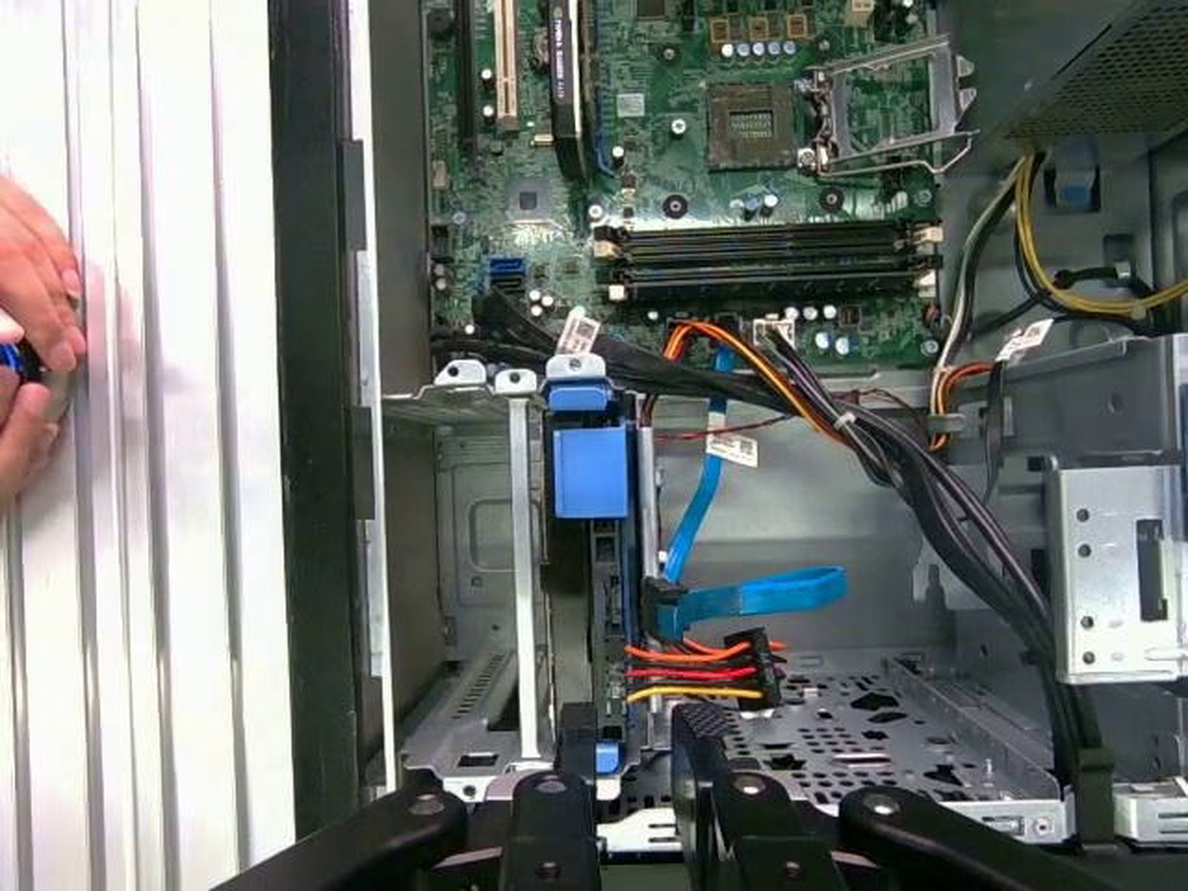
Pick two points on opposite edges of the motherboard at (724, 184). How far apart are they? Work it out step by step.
Physical span ≈ 24.6 cm
Opposite edges: (431, 184), (938, 184)
Span in pixels = 938 - 431 = 507 px
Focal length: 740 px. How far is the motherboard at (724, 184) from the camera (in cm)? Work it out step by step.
Distance from the camera = focal length * physical span / span in pixels = 740 * 24.6 / 507 = 35.9 cm
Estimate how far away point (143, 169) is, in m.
0.39
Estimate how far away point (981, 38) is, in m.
0.32
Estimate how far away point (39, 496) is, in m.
0.39
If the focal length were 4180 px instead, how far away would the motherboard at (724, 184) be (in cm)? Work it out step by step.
Distance from the camera = focal length * physical span / span in pixels = 4180 * 24.6 / 507 = 202.8 cm
